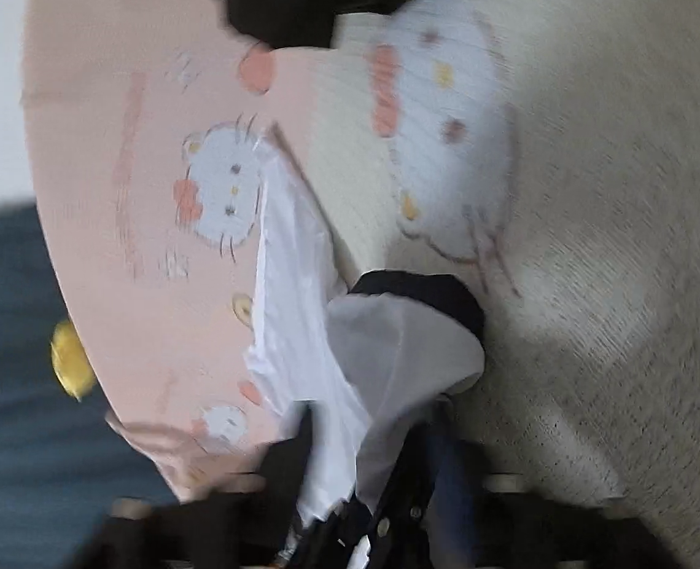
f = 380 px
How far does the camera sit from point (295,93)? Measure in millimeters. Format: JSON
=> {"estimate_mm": 313}
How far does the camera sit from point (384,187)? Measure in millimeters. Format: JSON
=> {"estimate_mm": 180}
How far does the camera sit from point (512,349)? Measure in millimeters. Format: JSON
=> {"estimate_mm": 108}
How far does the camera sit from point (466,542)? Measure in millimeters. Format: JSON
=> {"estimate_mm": 61}
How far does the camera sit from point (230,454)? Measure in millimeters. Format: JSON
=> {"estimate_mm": 849}
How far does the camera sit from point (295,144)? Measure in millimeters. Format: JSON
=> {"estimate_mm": 328}
